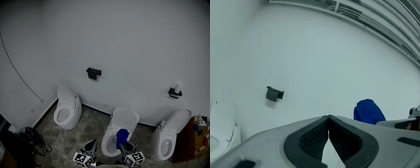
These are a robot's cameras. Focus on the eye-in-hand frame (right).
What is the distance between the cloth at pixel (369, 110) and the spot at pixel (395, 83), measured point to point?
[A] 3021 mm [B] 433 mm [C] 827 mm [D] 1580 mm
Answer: D
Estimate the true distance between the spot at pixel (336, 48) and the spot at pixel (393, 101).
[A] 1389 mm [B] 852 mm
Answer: A
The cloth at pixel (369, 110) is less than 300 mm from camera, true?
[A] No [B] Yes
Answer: B
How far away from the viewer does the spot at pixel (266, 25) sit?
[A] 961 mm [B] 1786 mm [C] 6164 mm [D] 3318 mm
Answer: A
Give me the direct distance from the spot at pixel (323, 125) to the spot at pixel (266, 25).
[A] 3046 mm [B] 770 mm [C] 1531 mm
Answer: C
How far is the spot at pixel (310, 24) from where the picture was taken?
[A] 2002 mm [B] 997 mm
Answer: B
